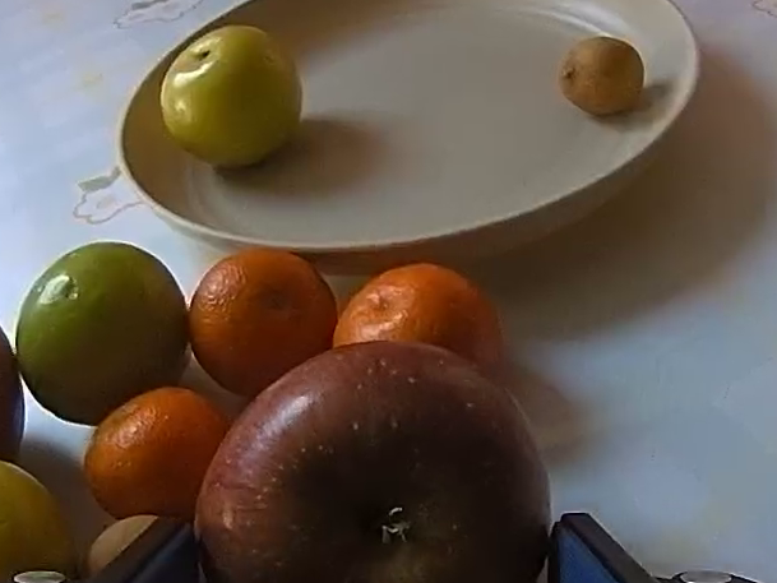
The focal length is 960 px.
Q1. Relative to the dark red apple at pixel [375, 514], does the green apple at pixel [227, 92] belong to the background or the foreground of the shot?
(A) the background (B) the foreground
A1. (A)

Q2. If this were one lens of a stereo pair, which would show the smaller disparity between left and right images: the small brown fruit at pixel [601, 78] or the dark red apple at pixel [375, 514]?
(A) the dark red apple (B) the small brown fruit
A2. (B)

Q3. Suppose the image is mirrored top-to-bottom; is the green fruit at pixel [100, 333] then positioned higher in it than the small brown fruit at pixel [601, 78]?
(A) yes (B) no
A3. (A)

Q4. Trimming the image upward from its lower edge, which of the green fruit at pixel [100, 333] or the green apple at pixel [227, 92] is the last to be trimmed off?
(A) the green apple (B) the green fruit
A4. (A)

Q5. If a visual-servo error is the green apple at pixel [227, 92]'s pixel position minus the dark red apple at pixel [375, 514]'s, does the x part of that error point left or right?
(A) left (B) right
A5. (A)

Q6. To make space for a caption beside the green fruit at pixel [100, 333], away from the green apple at pixel [227, 92], should the image be padded on the right or left edge?
(A) left (B) right
A6. (A)

